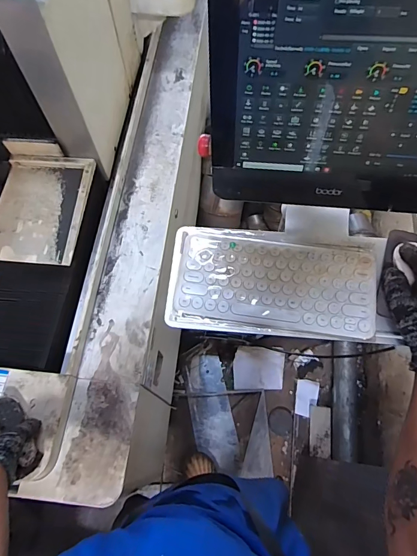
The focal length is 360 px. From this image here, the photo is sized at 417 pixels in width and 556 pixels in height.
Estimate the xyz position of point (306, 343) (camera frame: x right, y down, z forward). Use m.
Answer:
(0.448, 0.297, 1.662)

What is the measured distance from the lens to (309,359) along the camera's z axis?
1.628 meters

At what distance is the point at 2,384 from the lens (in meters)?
0.780

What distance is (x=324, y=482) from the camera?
1.236m

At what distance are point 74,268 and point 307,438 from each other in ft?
3.741

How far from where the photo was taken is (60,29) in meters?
0.723

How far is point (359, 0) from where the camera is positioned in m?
0.321

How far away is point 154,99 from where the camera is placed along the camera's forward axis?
1.208m

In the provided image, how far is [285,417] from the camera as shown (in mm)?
1515

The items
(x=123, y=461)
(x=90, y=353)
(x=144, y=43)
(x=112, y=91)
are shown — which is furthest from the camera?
(x=144, y=43)

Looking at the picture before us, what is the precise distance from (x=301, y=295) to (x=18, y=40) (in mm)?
727

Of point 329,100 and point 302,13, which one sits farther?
point 329,100

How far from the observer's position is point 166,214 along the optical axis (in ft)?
3.336

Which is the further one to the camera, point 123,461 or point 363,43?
point 123,461

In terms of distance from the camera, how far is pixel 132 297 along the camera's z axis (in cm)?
90.8

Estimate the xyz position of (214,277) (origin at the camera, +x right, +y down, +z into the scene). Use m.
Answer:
(0.008, -0.001, 0.542)

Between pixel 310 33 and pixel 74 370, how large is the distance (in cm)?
75.3

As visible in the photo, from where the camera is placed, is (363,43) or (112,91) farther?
(112,91)

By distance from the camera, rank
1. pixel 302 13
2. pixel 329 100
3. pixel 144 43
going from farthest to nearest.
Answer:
pixel 144 43, pixel 329 100, pixel 302 13

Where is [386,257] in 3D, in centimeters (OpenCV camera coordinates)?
(27.7, -3.2, 56.3)

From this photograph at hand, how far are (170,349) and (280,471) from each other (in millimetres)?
664

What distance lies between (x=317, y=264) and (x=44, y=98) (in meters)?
0.721

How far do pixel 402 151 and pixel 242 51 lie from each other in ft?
0.743
